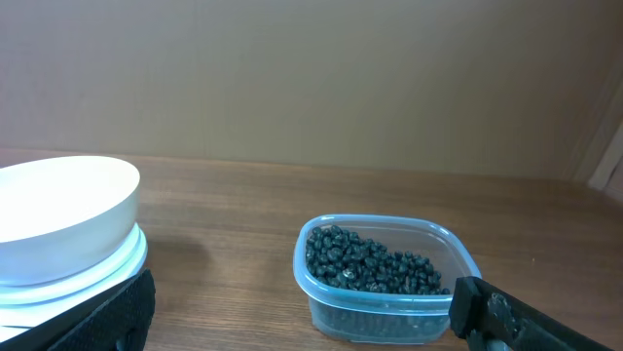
Measure how far the white bowl at (68,195) is from the gripper's fingertips. Roughly is fine. Write numbers in words.
Answer:
Thirty-nine centimetres.
